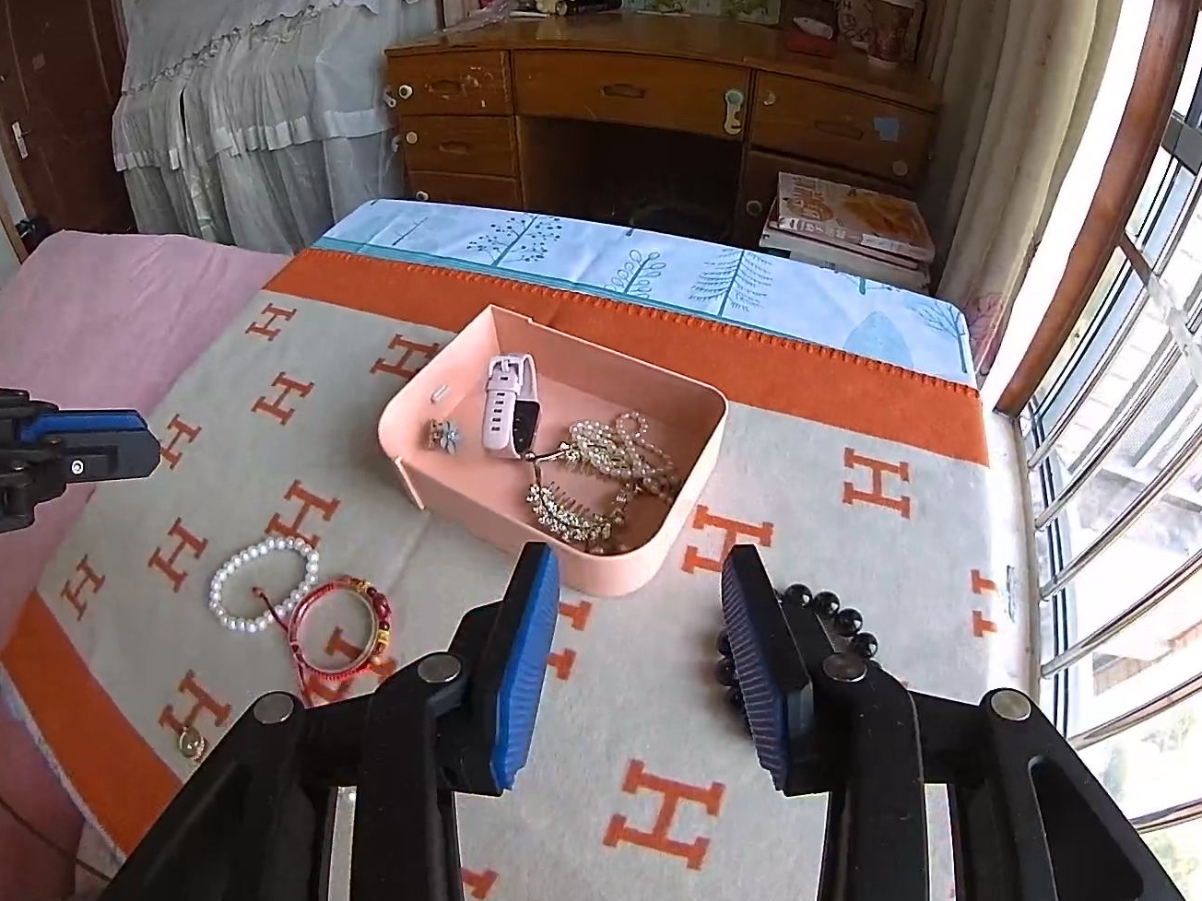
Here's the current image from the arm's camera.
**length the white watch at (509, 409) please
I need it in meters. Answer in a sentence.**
Measured end to end, the white watch at (509, 409) is approximately 0.06 meters.

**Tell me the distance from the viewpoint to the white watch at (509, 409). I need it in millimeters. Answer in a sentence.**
The distance between the lens and the white watch at (509, 409) is 305 millimeters.

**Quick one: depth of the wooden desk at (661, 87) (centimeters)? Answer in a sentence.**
The range from the camera to the wooden desk at (661, 87) is 94 centimeters.

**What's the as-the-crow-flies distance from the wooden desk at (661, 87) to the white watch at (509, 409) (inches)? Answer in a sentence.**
Measured in 3D, the distance from the wooden desk at (661, 87) to the white watch at (509, 409) is 35 inches.

